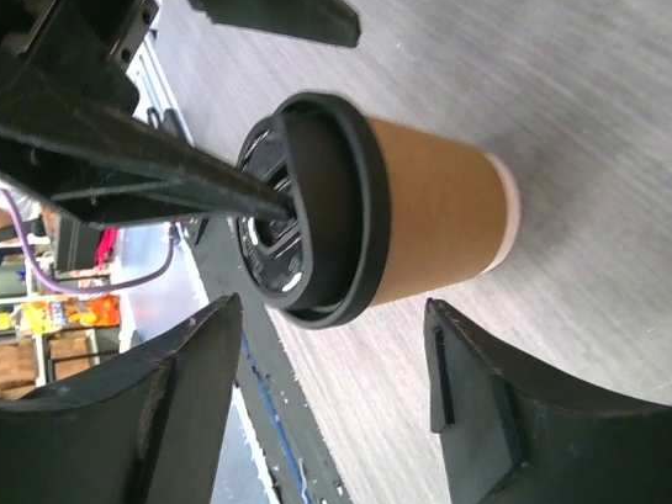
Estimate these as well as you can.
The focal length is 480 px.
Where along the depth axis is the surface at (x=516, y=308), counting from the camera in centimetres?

21.5

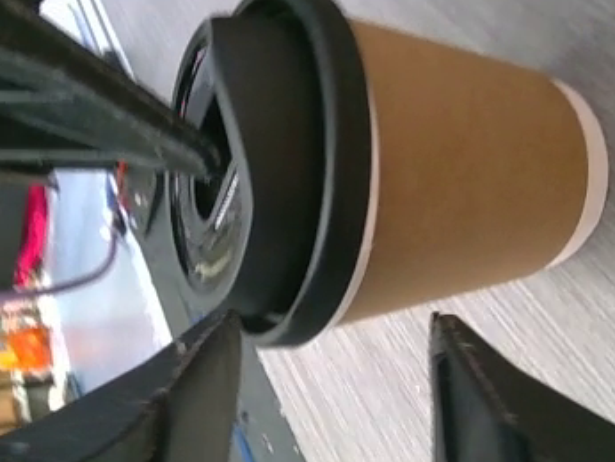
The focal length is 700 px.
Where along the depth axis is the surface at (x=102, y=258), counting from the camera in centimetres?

72.9

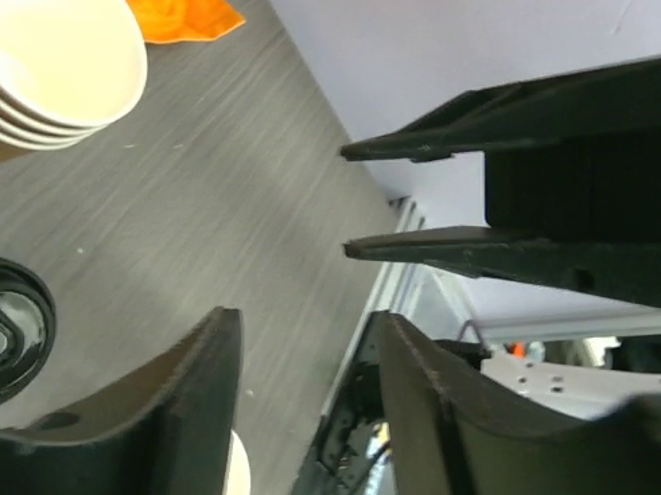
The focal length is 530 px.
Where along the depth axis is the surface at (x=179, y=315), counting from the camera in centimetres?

42.0

